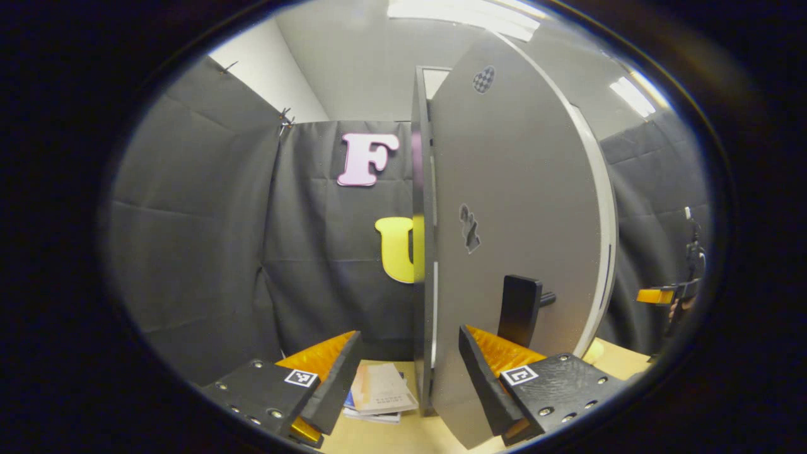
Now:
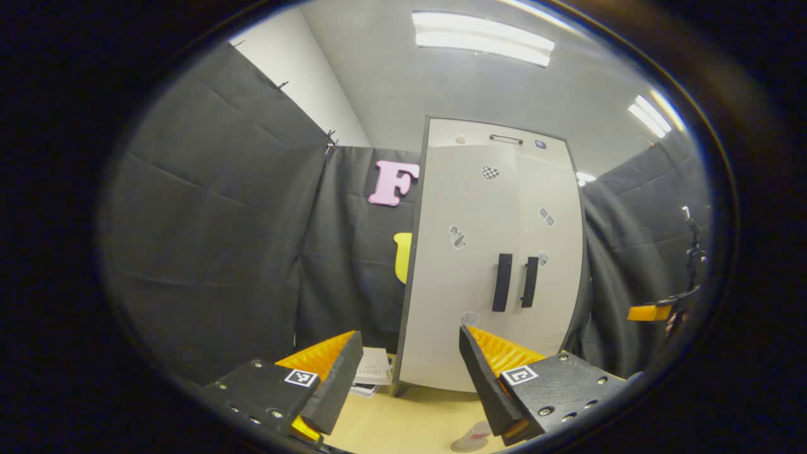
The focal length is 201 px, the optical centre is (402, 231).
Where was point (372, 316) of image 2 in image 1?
[365, 326]
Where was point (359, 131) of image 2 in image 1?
[316, 105]
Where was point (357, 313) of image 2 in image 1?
[347, 324]
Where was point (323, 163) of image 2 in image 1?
[278, 146]
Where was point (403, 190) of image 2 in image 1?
[379, 166]
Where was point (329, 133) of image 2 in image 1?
[283, 112]
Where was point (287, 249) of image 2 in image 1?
[247, 260]
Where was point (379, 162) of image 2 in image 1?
[347, 136]
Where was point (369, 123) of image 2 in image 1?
[327, 97]
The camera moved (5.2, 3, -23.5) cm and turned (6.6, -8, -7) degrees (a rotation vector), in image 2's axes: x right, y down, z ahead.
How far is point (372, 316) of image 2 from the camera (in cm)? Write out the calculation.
Match in image 1: (365, 326)
Lens distortion: too large to triangulate
Estimated depth ~ 100.5 cm
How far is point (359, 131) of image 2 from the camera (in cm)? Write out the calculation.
Match in image 1: (316, 105)
Lens distortion: too large to triangulate
Estimated depth ~ 233.6 cm
